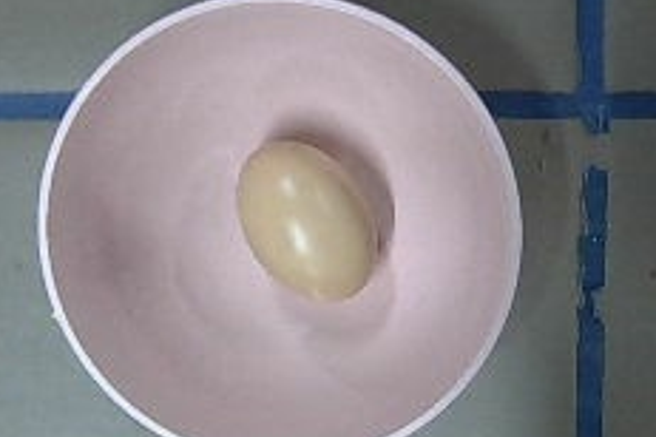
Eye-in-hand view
Prompt: Would the egg @ <308, 222> make it through a 8 centimetres-wide passage? True or false?
Response: True.

